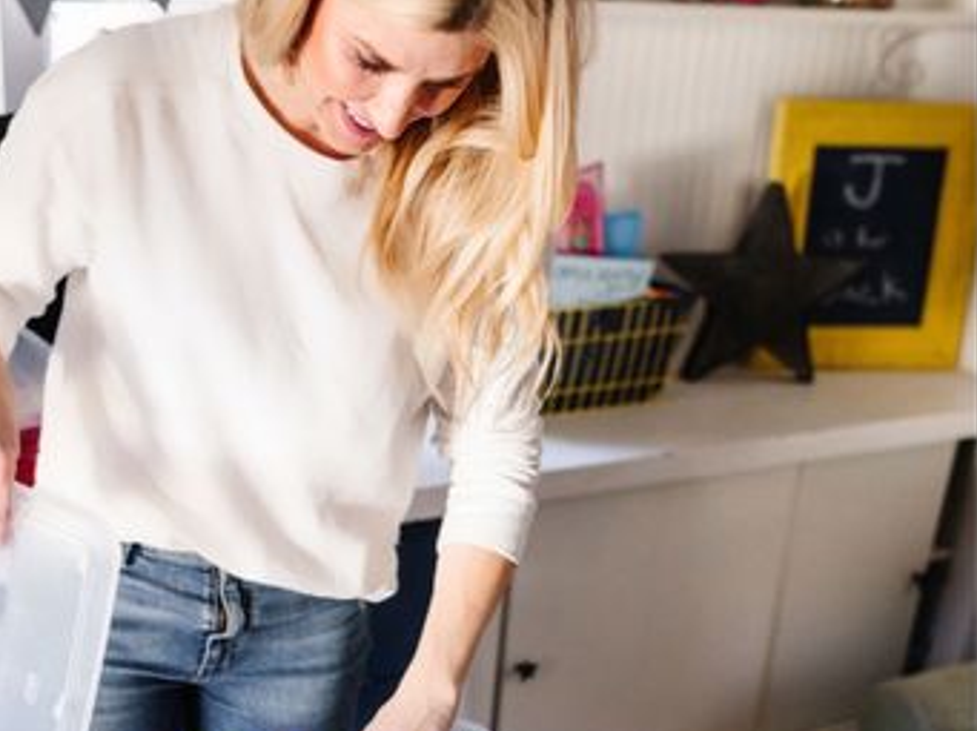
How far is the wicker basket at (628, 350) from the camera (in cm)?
212.1
